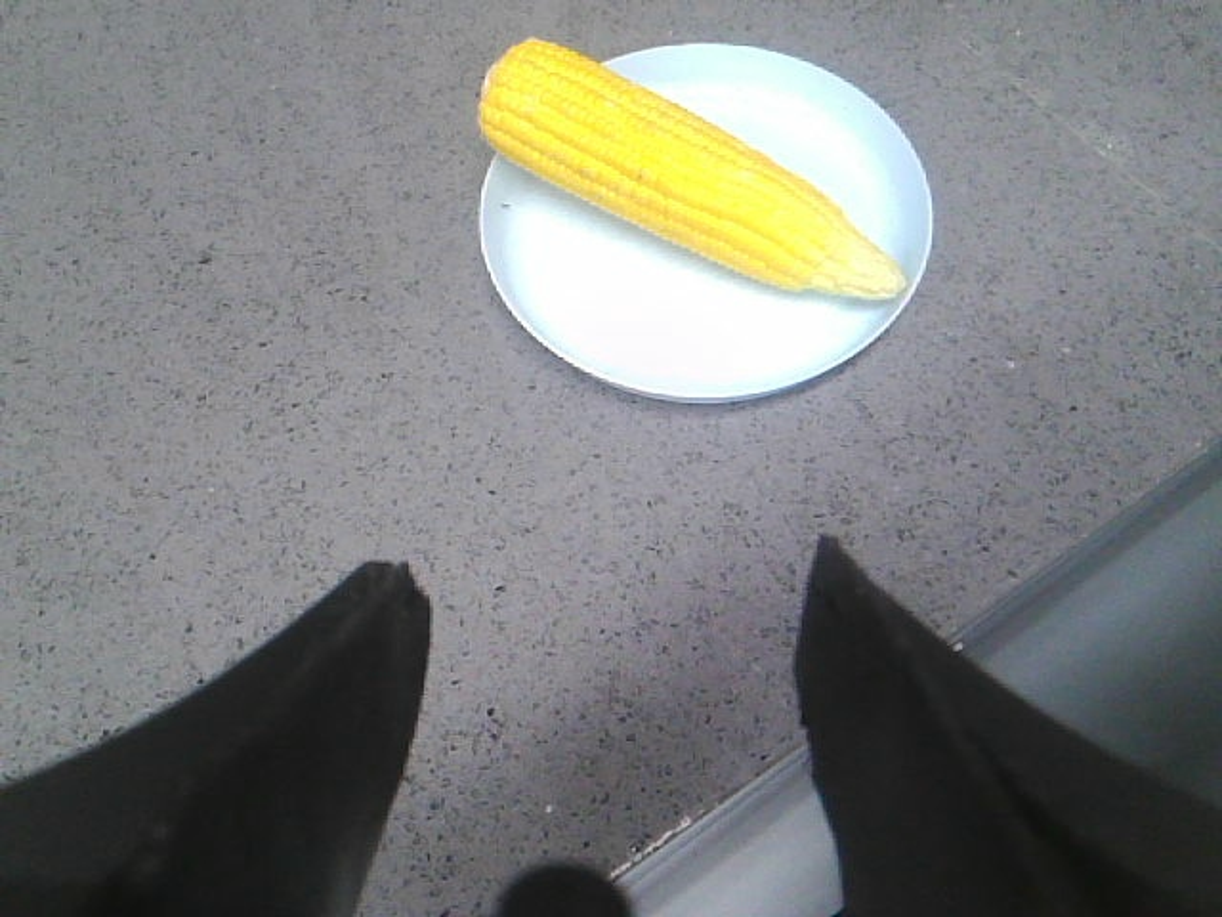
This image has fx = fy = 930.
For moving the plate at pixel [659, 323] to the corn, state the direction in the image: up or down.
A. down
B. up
B
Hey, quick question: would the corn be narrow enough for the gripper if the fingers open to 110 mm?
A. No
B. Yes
B
